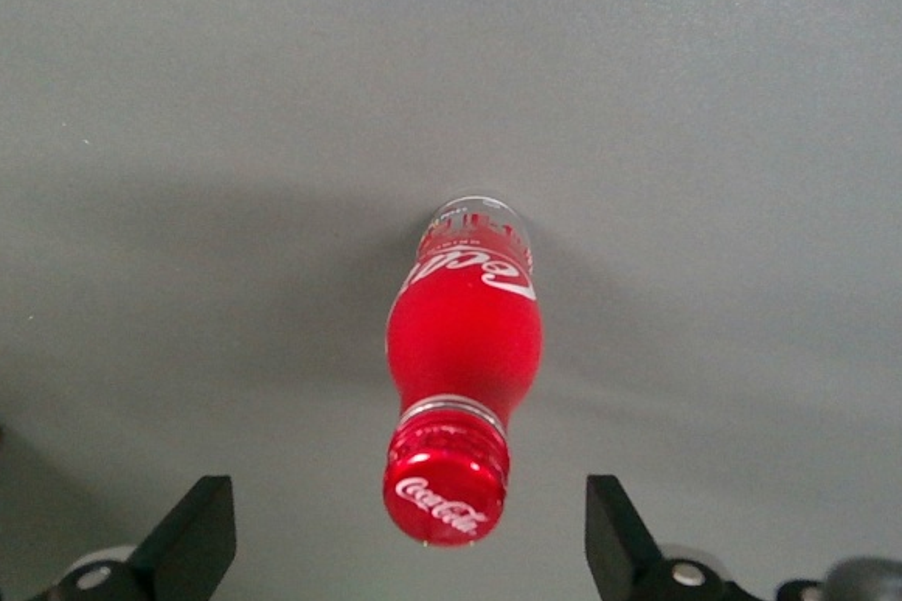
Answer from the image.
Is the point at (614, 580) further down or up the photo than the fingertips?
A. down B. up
A.
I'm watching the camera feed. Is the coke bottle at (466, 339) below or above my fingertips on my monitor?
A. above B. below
A.
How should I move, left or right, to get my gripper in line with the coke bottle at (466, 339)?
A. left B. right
B.
